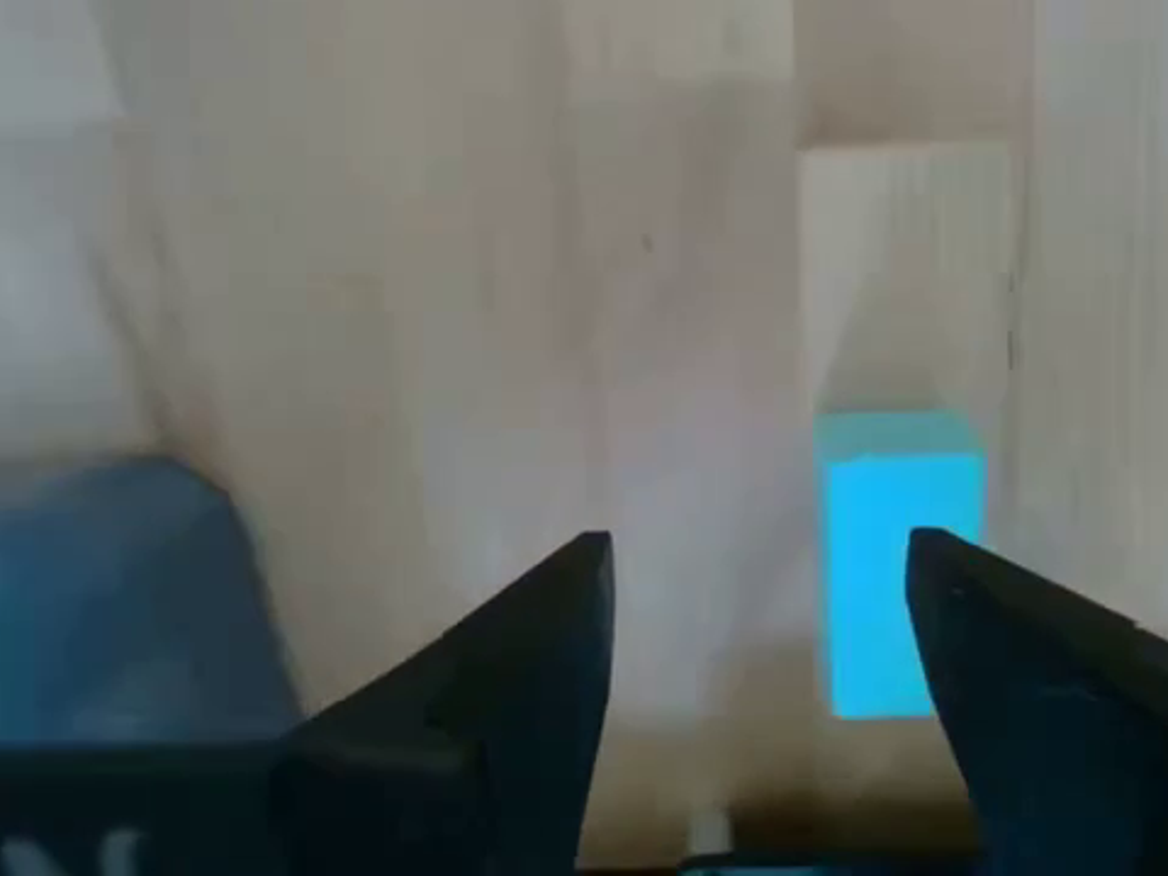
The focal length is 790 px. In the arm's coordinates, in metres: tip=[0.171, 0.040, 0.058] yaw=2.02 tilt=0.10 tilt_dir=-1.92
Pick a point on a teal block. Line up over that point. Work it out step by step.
Teal block: pixel (899, 461)
Going straight down, the gripper lands at: (763, 420)
Error right in the picture ≈ 0.026 m
Error up in the picture ≈ -0.001 m
Picture right, in the arm's axes = (cos(yaw), sin(yaw)) = (cos(2.02), sin(2.02)) = (-0.434, 0.901)
Picture up, in the arm's axes = (-sin(yaw), cos(yaw)) = (-0.901, -0.434)
Move = error right × picture right + error up × picture up = 0.026 × (-0.434, 0.901) + (-0.001) × (-0.901, -0.434) = (-0.010, 0.024) m
New position = tip + move = (0.171, 0.040) + (-0.010, 0.024) = (0.161, 0.064) m
Distance to move = √((-0.010)² + 0.024²) = 0.026 m
Already lined up (within 0.02 m)? 0.026 ≥ 0.02, so no
